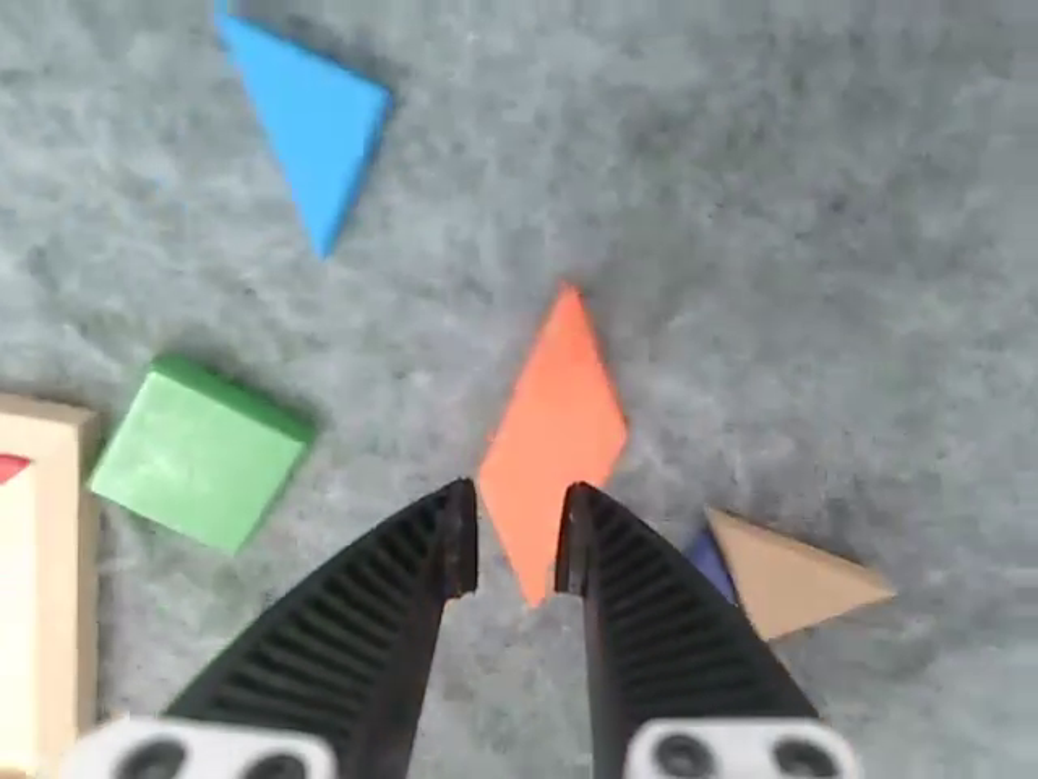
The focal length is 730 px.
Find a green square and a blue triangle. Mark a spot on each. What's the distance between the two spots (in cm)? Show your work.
Green square: at (203, 453), depth ≈ 16.3 cm
Blue triangle: at (321, 114), depth ≈ 14.3 cm
Difference in the image plane ≈ 7.5 cm
Depth difference = 16.3 - 14.3 = 2.0 cm
Total distance = sqrt(difference in the image plane^2 + depth difference^2) = sqrt(7.5^2 + 2.0^2) = 7.8 cm
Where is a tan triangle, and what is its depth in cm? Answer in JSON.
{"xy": [795, 585], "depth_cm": 17.5}
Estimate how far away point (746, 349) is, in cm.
16.5
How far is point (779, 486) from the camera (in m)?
0.175
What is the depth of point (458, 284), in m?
0.161
